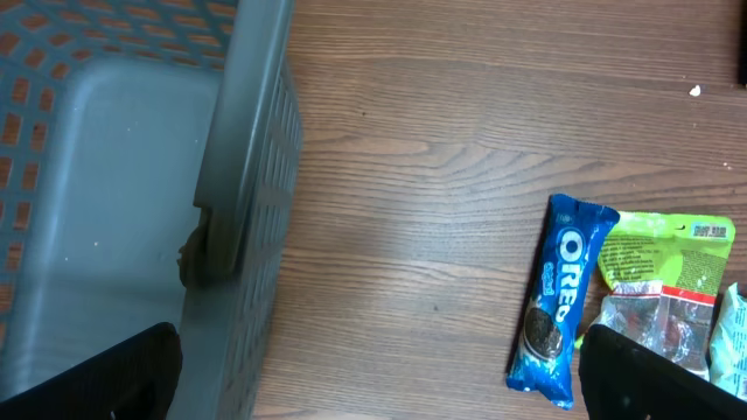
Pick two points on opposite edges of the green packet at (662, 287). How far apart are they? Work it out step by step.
Actual size: about 10.7 cm
Opposite edges: (603, 276), (715, 297)
Size in pixels = sqrt((715 - 603)^2 + (297 - 276)^2) = 114 px
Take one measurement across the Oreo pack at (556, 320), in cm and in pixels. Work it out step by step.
Actual size: about 18.6 cm
Opposite edges: (539, 390), (586, 203)
Size in pixels = sqrt((586 - 539)^2 + (390 - 203)^2) = 193 px
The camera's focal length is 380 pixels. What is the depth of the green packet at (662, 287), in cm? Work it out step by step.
Depth = focal length * actual size / size in pixels = 380 * 10.7 / 114 = 35.7 cm
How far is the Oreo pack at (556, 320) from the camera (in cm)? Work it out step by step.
Depth = focal length * actual size / size in pixels = 380 * 18.6 / 193 = 36.6 cm
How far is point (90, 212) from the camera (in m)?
0.361
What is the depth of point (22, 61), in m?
0.312
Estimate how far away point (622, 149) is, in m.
0.396
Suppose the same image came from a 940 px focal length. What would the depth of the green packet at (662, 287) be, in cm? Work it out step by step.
Depth = focal length * actual size / size in pixels = 940 * 10.7 / 114 = 88.2 cm
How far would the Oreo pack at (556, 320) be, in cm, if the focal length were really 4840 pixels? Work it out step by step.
Depth = focal length * actual size / size in pixels = 4840 * 18.6 / 193 = 466.4 cm
